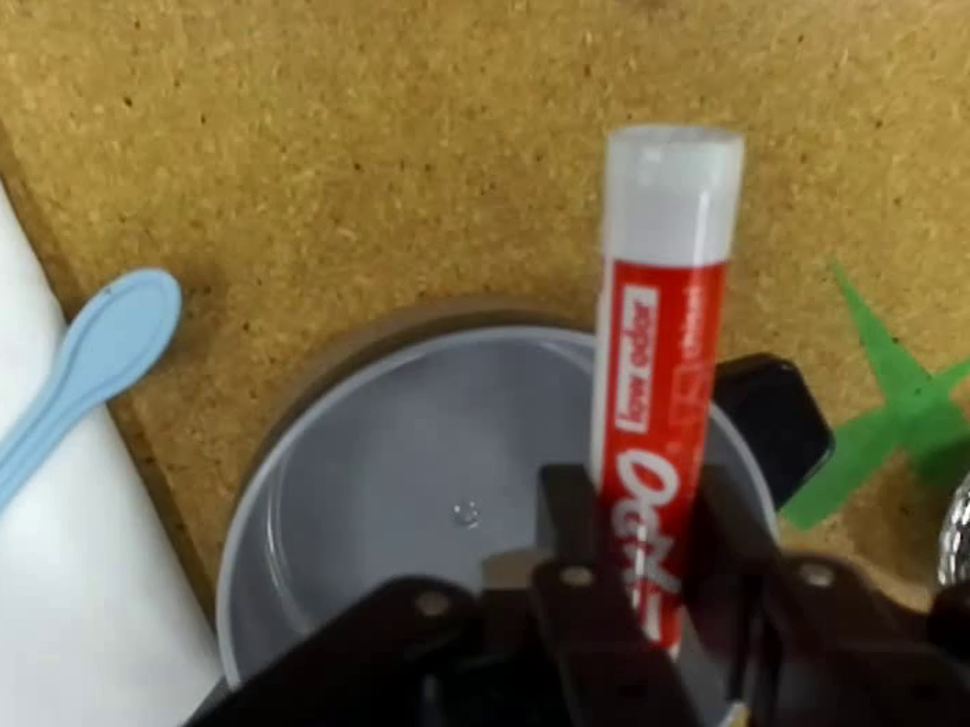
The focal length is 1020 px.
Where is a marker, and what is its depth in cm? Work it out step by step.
Location: (665, 311)
Opposite edges: (595, 381), (711, 393)
Apparent size = √((711 − 595)² + (393 − 381)²) = 117 px
Actual size ≈ 1.7 cm
Depth = focal length × actual size / apparent size = 1020 × 1.7 / 117 = 14.8 cm
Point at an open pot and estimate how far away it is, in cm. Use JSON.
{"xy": [404, 464], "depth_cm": 26.7}
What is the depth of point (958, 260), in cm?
27.9
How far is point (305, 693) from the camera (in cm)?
10.3
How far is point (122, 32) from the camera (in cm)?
23.2
